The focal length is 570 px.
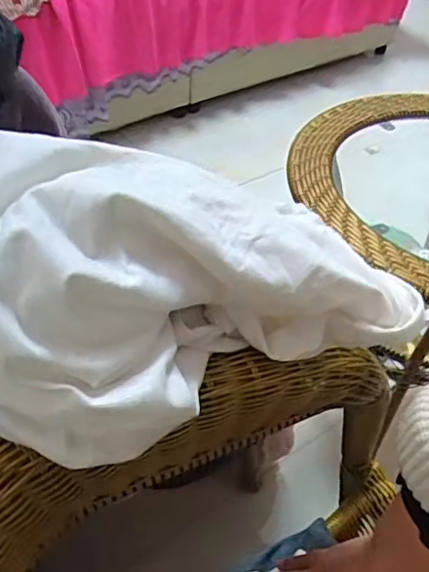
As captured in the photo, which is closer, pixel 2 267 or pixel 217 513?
pixel 2 267

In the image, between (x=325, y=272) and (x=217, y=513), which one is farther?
(x=217, y=513)

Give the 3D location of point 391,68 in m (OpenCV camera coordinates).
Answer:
(0.808, -0.985, 2.694)

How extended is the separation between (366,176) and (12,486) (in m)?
1.432

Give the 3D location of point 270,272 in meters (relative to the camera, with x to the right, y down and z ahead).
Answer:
(0.038, -0.008, 0.384)

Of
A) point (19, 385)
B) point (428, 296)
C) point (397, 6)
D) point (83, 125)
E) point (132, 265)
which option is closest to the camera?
point (19, 385)

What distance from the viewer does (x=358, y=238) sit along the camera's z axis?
29.51 inches

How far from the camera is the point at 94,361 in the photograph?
315 millimetres

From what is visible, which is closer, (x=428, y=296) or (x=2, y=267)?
(x=2, y=267)

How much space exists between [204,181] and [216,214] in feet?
0.115

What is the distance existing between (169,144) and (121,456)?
1.962 metres

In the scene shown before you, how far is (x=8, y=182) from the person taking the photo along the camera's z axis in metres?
0.371

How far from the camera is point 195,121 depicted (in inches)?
87.16

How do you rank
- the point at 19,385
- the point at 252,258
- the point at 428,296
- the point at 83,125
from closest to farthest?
the point at 19,385, the point at 252,258, the point at 428,296, the point at 83,125

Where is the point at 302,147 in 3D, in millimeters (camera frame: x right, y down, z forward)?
(138, -215, 914)

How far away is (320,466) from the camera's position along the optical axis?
1.137 m

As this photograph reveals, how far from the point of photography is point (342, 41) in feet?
7.770

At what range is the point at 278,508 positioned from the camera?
111.8 centimetres

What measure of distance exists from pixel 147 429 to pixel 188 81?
1918mm

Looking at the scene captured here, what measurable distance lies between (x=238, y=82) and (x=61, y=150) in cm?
195.3

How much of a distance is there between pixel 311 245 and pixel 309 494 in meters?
0.857

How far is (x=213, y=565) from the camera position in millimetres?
1042

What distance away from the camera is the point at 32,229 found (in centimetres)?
31.4
